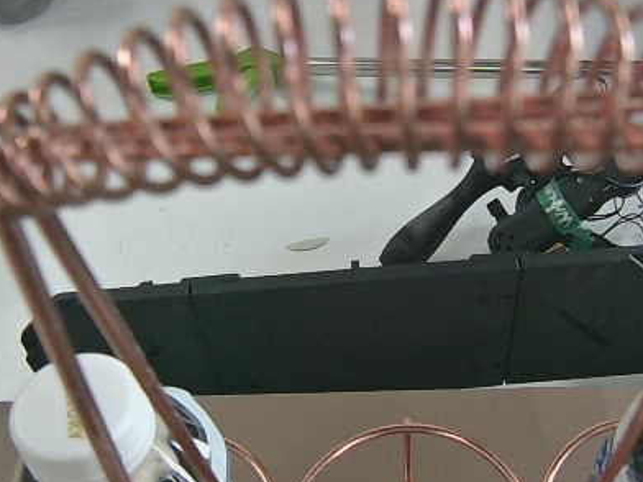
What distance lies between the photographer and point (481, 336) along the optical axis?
0.46m

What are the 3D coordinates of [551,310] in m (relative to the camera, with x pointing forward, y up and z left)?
(0.441, -0.041, -0.136)

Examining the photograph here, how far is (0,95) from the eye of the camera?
33.47 inches

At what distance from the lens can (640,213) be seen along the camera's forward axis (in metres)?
0.59

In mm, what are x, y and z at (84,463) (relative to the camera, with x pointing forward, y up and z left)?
(179, -51, 55)

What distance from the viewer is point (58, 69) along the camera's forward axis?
843 mm

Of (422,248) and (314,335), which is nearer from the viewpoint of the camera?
(314,335)

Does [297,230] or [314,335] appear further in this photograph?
[297,230]

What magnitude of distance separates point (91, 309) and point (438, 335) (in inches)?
14.16

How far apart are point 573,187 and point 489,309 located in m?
0.14

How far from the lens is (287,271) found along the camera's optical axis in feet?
2.10

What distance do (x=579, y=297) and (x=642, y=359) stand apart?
0.249 feet

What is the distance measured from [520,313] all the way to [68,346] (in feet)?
1.22

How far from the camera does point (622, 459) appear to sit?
0.16 m

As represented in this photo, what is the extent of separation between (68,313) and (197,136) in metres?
0.39

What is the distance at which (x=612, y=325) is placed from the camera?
1.470 ft

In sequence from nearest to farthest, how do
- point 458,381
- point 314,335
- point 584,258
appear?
point 584,258, point 314,335, point 458,381

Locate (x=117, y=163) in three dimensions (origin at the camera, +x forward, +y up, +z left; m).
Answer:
(0.084, 0.008, 0.022)

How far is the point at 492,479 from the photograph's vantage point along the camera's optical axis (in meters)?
0.38

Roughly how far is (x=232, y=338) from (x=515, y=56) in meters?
0.38

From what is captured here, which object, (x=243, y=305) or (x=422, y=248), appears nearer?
(x=243, y=305)

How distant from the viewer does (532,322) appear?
0.45m

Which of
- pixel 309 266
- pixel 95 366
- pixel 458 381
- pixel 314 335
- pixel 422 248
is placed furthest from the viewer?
pixel 309 266
